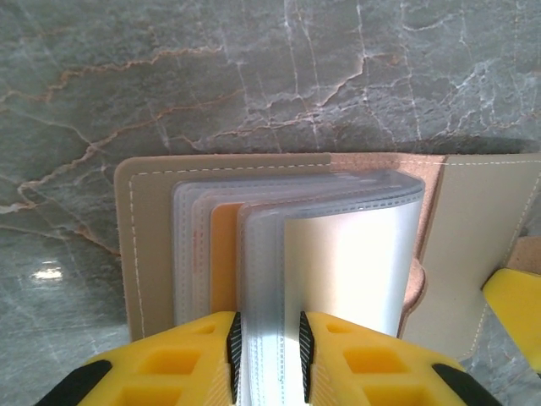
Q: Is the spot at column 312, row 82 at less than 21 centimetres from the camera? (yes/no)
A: yes
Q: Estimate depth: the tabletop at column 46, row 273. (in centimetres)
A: 8.5 centimetres
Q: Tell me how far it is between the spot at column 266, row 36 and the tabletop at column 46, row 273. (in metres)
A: 0.083 metres
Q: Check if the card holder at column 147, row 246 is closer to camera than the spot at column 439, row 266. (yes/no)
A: yes
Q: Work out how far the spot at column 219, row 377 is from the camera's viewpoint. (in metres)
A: 0.063 metres
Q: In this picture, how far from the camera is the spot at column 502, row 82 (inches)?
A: 4.6 inches
